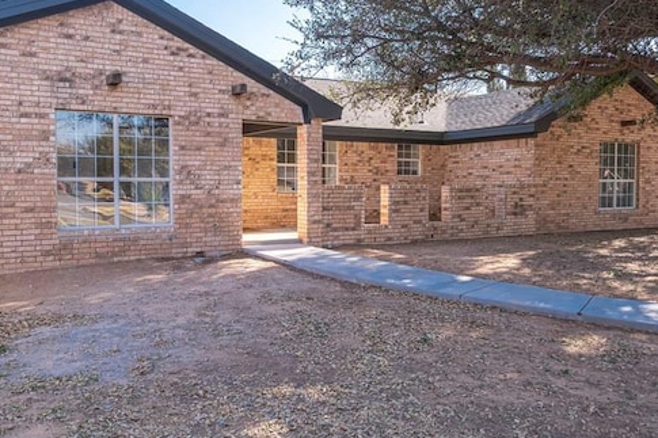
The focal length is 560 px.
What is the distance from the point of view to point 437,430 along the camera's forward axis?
369 cm

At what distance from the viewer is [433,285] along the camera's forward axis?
815 centimetres

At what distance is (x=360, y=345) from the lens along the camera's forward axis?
18.1ft

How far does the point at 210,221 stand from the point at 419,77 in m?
4.72

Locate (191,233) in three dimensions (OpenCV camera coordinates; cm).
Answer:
(-263, 29, 1061)

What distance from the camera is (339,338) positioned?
5.71 meters

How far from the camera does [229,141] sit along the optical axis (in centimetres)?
1089

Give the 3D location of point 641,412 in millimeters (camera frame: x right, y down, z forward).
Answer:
(2179, 1357, 4097)

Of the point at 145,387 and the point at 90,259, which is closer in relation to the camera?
the point at 145,387

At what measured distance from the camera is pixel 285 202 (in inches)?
639

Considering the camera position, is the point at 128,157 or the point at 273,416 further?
the point at 128,157

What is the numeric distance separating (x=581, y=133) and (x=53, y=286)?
49.5 ft

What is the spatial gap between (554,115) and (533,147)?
981 mm

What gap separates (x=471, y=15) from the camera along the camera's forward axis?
8194 mm

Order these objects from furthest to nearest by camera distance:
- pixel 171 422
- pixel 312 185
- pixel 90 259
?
pixel 312 185, pixel 90 259, pixel 171 422

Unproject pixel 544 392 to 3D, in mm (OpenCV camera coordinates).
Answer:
(1643, 1326, 4421)

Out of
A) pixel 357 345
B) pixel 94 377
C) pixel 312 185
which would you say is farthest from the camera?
pixel 312 185

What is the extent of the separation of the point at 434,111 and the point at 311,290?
43.5 feet

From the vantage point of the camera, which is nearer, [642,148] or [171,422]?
[171,422]

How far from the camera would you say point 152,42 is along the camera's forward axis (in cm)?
1003

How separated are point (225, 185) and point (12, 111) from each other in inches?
154

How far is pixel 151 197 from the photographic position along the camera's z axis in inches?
402

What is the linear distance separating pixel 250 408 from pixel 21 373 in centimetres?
209
